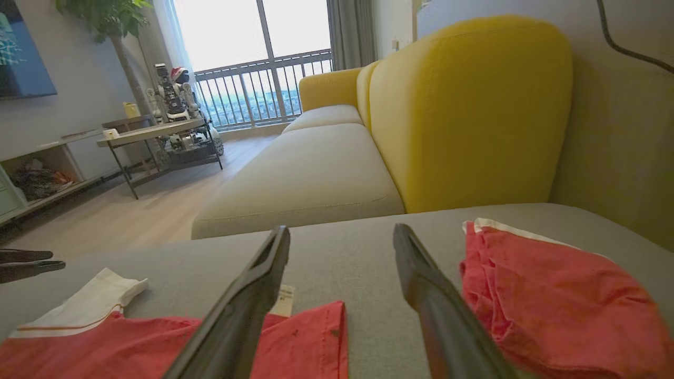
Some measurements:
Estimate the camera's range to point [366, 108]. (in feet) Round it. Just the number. 5
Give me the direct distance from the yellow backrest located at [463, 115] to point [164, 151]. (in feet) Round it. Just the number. 10
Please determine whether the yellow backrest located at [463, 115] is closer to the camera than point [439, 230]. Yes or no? No
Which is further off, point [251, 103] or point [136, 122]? point [251, 103]
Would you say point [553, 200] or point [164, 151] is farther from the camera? point [164, 151]
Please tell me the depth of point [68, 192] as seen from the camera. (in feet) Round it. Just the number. 6
